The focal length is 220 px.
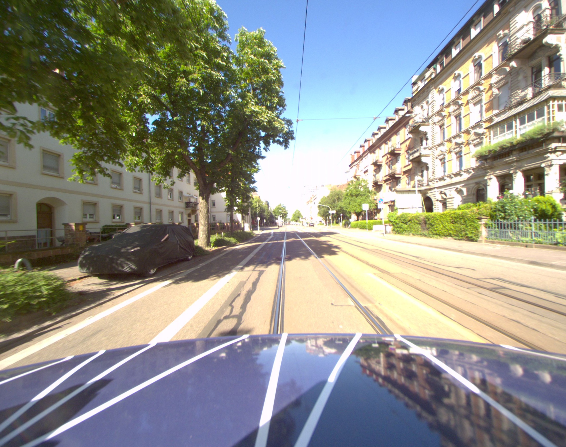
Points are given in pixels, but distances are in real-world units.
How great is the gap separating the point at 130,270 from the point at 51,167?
47.4ft

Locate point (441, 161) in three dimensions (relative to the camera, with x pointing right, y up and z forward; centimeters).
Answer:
(1747, 677, 2393)

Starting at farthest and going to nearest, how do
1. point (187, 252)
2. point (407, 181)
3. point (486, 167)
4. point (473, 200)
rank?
point (407, 181) > point (473, 200) > point (486, 167) > point (187, 252)

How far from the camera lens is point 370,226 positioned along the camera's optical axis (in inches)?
1143

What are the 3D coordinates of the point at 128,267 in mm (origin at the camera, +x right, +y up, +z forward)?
(-4368, -1252, 6223)

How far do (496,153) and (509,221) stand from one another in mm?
6773

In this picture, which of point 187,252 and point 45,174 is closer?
point 187,252

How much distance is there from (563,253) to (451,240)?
5923 mm

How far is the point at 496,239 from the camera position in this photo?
1183cm

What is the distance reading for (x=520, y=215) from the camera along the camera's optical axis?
427 inches

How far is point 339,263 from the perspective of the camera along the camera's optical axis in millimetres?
8516

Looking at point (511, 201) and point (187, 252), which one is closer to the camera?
point (187, 252)

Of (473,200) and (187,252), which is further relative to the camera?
(473,200)

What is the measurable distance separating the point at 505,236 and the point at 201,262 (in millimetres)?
16335

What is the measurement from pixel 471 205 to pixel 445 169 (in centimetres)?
722

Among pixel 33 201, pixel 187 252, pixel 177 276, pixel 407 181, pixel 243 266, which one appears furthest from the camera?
pixel 407 181

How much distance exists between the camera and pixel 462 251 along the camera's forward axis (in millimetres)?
10475

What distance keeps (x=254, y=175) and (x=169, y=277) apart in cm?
2007

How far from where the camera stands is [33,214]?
521 inches

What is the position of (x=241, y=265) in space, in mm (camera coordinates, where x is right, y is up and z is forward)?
(-1656, -1692, 8775)

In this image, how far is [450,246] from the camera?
39.8ft

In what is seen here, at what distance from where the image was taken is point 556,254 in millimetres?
8526

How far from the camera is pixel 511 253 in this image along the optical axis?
9329mm
